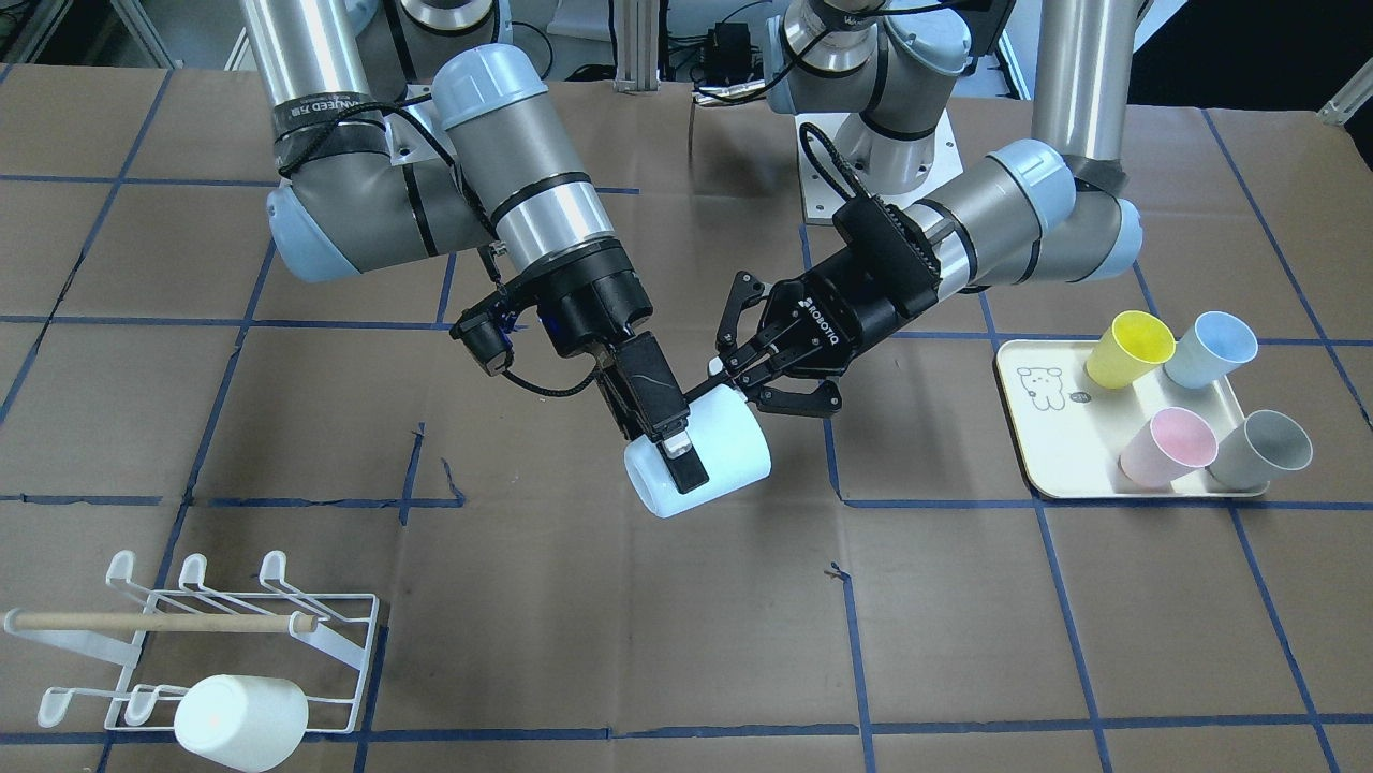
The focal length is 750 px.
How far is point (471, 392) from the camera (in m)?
0.911
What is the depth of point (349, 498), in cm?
83.7
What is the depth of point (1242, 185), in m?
1.158
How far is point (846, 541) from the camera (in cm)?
83.8
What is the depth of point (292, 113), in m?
0.553
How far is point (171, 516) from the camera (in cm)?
82.1
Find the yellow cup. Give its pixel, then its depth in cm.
(1134, 345), 93.5 cm
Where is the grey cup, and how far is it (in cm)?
(1266, 447), 88.2 cm
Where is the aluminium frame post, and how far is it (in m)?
(637, 22), 1.093 m
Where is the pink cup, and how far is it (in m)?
(1177, 442), 0.879 m
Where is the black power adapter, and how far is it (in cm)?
(733, 56), 221.0 cm
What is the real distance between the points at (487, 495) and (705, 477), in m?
0.435
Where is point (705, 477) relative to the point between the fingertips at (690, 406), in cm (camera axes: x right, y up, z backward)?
1.0, -4.6, 5.2
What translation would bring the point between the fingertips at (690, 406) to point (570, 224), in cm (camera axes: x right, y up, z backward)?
-8.0, 12.1, 5.0
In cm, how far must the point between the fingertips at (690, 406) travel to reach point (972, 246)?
23.6
